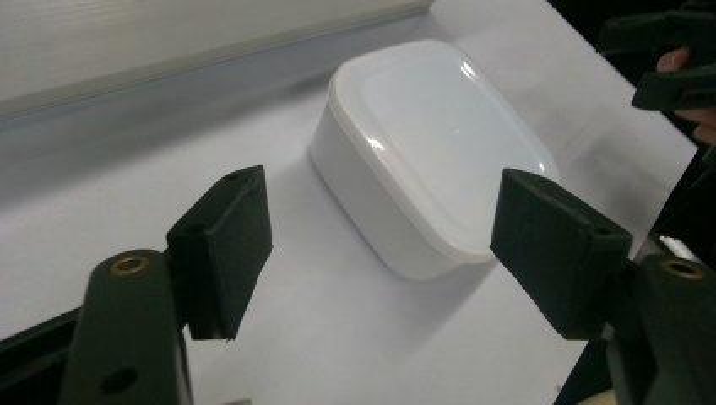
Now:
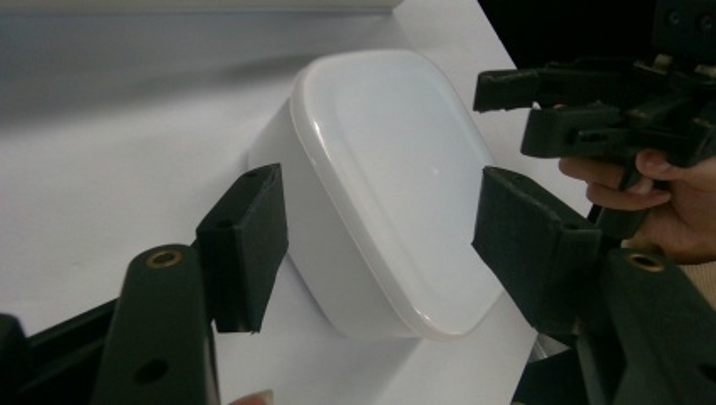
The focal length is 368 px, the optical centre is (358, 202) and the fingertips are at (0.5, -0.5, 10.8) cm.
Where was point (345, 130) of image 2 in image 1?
[373, 111]
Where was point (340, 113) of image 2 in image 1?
[368, 99]
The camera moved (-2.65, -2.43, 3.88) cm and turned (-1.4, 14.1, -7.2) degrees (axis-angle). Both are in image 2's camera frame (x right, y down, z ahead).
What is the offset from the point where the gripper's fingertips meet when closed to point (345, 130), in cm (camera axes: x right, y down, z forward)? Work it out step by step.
Match in image 1: (373, 111)
Lens distortion: small
Corrected for the turn = (373, 111) rotated by (1.4, -14.1, 7.2) degrees = (294, 97)
Parallax in x = 294 − 345 = -51 px
Pixels from centre = 294 − 358 = -64 px
Depth = (focal length × move right − pixels from centre × move ahead) / parallax = (368 × (-2.65) − (-64) × 3.88) / (-51) = (-975.2 − (-248.32)) / (-51) = -726.88 / (-51) = 14.3 cm
Right of the camera = (x − centre x) × depth / focal length = (345 − 358) × 14.3 / 368 = -0.5 cm
Down from the camera = (y − centre y) × depth / focal length = (130 − 202) × 14.3 / 368 = -2.8 cm
Offset = (right, down, depth) − fingertips = (-0.5, -2.8, 14.3) − (0.5, -0.5, 10.8) = (-1.0, -2.3, 3.5) cm
Between the fingers? no
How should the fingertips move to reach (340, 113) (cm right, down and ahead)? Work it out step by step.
Match in image 1: (368, 99)
Lens distortion: small
Corrected for the turn = (368, 99) rotated by (1.4, -14.1, 7.2) degrees = (290, 83)
Parallax in x = 290 − 340 = -50 px
Pixels from centre = 290 − 358 = -68 px
Depth = (focal length × move right − pixels from centre × move ahead) / parallax = (368 × (-2.65) − (-68) × 3.88) / (-50) = (-975.2 − (-263.84)) / (-50) = -711.36 / (-50) = 14.2 cm
Right of the camera = (x − centre x) × depth / focal length = (340 − 358) × 14.2 / 368 = -0.7 cm
Down from the camera = (y − centre y) × depth / focal length = (113 − 202) × 14.2 / 368 = -3.4 cm
Offset = (right, down, depth) − fingertips = (-0.7, -3.4, 14.2) − (0.5, -0.5, 10.8) = (-1.2, -2.9, 3.4) cm
Between the fingers? no
